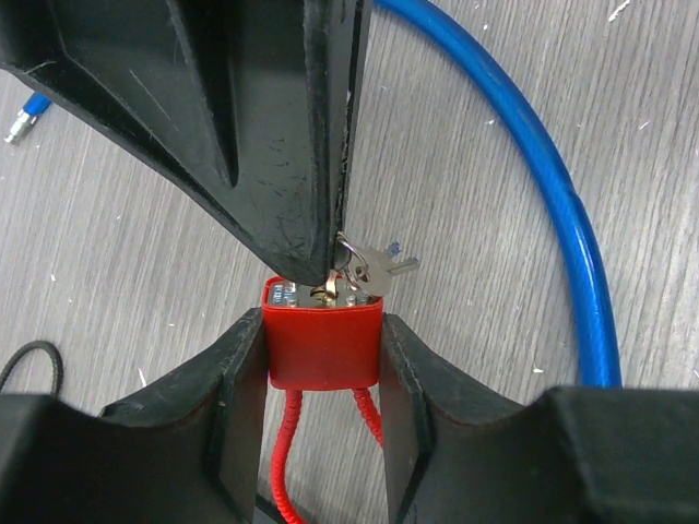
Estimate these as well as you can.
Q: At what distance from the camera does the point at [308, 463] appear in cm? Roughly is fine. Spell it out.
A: twenty-two centimetres
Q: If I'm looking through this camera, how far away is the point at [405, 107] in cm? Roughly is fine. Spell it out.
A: twenty-two centimetres
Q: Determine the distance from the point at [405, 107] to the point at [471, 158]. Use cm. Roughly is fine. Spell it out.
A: four centimetres
